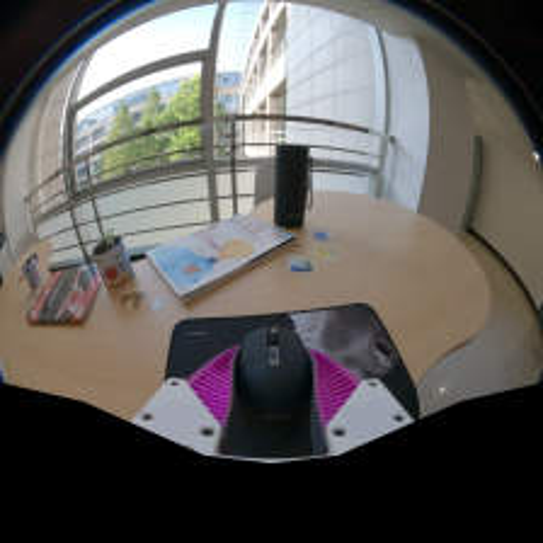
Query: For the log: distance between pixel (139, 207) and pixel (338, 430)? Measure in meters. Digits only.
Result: 1.91
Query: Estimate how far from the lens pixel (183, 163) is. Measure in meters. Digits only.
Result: 1.41
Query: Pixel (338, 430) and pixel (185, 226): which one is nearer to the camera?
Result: pixel (338, 430)
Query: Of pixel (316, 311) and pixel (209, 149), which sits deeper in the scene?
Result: pixel (209, 149)
